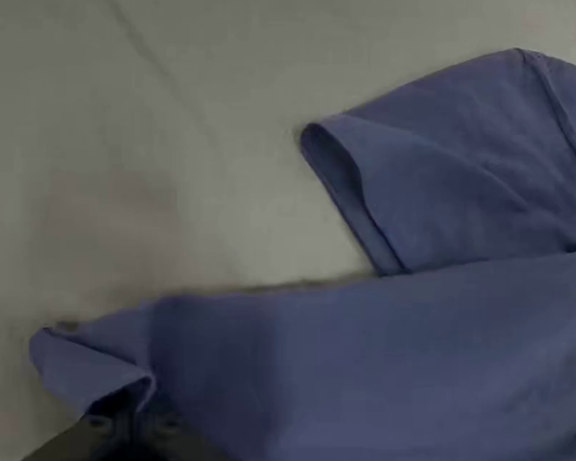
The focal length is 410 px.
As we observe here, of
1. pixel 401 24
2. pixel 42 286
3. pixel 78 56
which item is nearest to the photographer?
pixel 42 286

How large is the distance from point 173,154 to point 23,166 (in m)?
0.054

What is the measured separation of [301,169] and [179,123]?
0.049 meters

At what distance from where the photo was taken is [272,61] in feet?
0.587

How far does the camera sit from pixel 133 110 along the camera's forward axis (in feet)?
0.469

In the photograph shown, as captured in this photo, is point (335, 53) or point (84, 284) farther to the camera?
point (335, 53)

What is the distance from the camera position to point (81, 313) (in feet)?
0.352

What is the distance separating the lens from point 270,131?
0.517 feet

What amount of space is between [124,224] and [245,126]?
0.062 m

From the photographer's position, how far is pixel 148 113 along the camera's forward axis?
0.474 feet

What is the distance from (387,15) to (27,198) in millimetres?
230

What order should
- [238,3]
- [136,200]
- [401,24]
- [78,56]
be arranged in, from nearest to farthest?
[136,200], [78,56], [238,3], [401,24]

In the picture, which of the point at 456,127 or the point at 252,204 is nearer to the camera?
the point at 252,204

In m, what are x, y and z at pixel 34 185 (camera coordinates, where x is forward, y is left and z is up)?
(0.117, 0.083, 0.016)

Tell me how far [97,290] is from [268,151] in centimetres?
8.1

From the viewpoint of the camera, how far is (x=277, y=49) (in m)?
0.185

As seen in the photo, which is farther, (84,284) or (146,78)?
(146,78)

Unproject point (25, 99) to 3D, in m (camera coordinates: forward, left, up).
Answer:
(0.131, 0.099, 0.054)

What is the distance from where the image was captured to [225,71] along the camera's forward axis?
0.167 m

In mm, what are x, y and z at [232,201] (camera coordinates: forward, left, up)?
(138, 18, 10)

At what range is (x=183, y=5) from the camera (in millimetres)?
184

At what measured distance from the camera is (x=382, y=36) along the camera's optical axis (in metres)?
0.220

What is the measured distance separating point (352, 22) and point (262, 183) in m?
0.134
